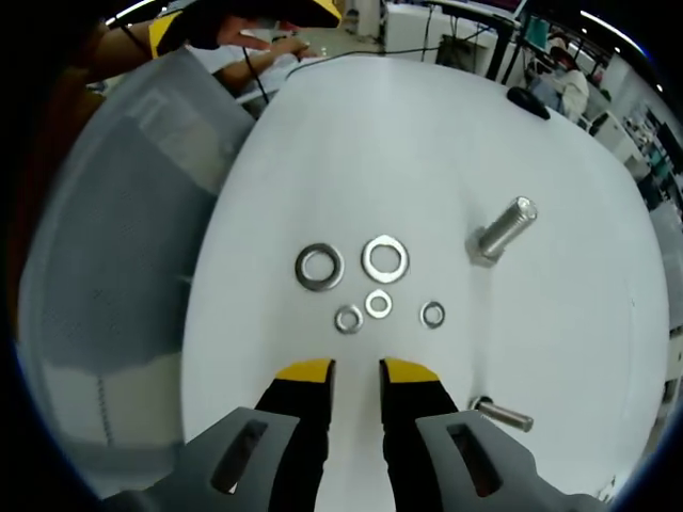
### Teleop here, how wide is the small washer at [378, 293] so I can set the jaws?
1.9 centimeters

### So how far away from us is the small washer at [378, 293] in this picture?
15.3 centimeters

